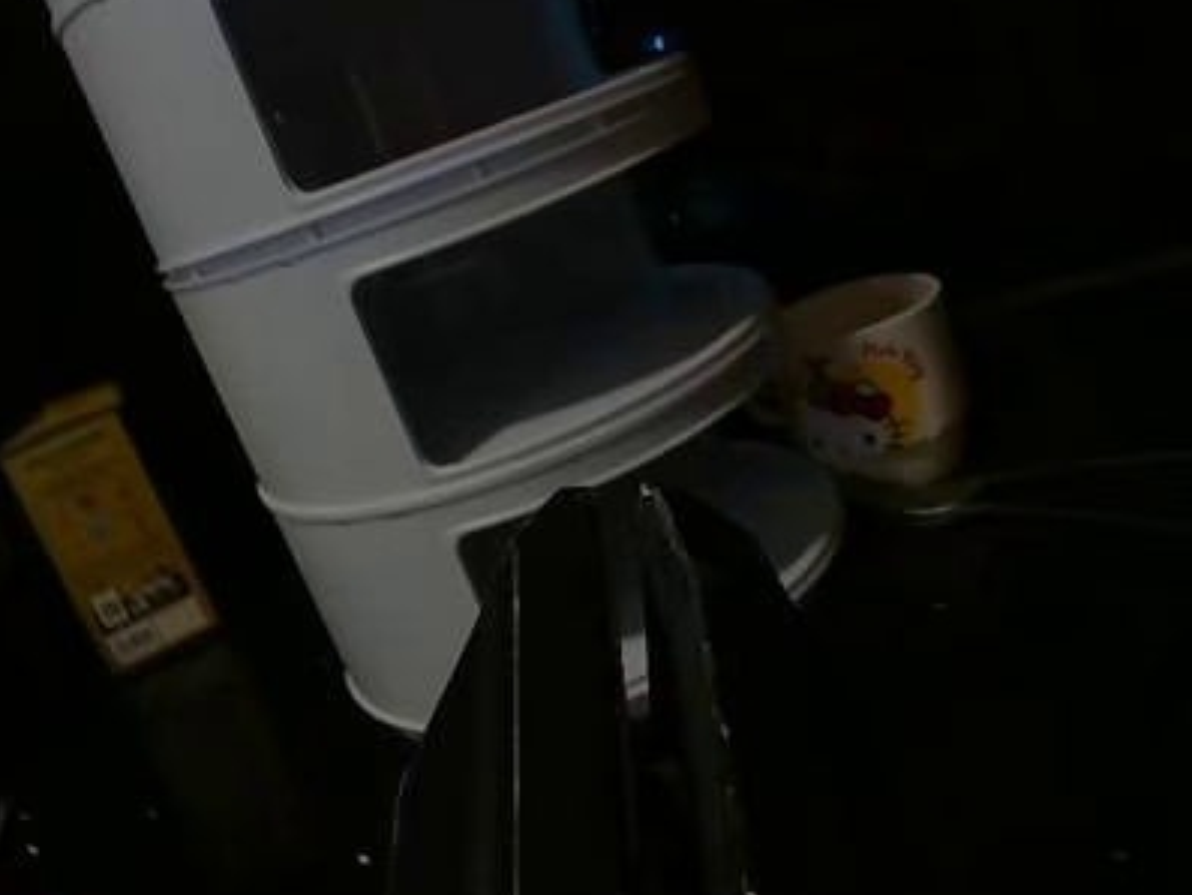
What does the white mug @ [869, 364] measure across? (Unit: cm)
7.7 centimeters
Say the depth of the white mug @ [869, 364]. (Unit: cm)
53.6 centimeters
